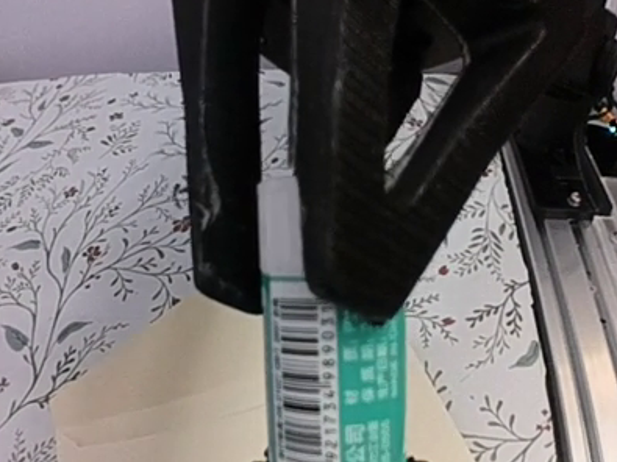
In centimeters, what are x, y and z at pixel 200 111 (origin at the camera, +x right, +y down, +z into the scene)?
(-1.8, -2.0, 8.5)

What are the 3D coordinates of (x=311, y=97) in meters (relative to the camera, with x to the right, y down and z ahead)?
(0.000, -0.017, 0.065)

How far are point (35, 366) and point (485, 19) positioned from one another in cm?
33.7

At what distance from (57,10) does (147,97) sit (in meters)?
0.233

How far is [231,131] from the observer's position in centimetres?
8.6

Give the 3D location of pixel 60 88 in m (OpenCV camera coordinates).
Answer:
(-0.315, -0.177, 0.608)

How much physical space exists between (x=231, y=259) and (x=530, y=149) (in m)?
0.411

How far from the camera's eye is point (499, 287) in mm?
343

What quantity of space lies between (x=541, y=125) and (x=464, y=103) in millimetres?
380

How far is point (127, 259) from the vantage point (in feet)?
1.254

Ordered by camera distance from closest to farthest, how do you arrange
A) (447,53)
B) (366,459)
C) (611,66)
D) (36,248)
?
(366,459) < (447,53) < (611,66) < (36,248)

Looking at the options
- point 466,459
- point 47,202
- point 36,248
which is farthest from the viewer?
point 47,202

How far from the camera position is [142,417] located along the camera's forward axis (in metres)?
0.287

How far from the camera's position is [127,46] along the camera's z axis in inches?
25.93

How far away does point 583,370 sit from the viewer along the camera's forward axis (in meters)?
0.288

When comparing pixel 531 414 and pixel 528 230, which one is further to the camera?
pixel 528 230

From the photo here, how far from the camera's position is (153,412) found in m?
0.290

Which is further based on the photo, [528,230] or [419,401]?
[528,230]

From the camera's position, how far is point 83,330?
33.6 cm

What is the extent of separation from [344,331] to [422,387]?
239mm

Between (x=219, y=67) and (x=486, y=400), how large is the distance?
26.0 centimetres

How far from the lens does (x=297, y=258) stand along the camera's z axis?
0.072 meters
